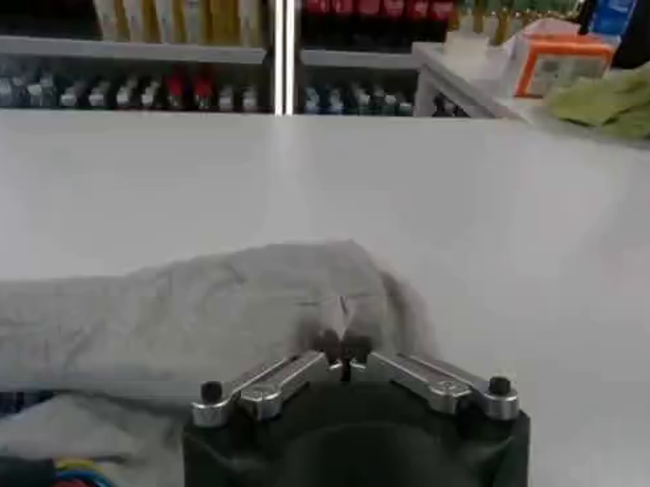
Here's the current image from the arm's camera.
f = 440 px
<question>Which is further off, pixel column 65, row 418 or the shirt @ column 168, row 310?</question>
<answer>The shirt @ column 168, row 310 is the more distant one.</answer>
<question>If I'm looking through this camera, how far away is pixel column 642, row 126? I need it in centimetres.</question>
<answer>The depth is 61.3 centimetres.</answer>
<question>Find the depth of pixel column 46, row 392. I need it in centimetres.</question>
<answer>I'd say 21.1 centimetres.</answer>
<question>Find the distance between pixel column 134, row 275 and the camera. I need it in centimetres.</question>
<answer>27.4 centimetres, roughly.</answer>
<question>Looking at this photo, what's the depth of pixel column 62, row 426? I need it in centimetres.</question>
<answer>That's 18.9 centimetres.</answer>
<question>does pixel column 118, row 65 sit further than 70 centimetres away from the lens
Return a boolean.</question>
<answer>True</answer>
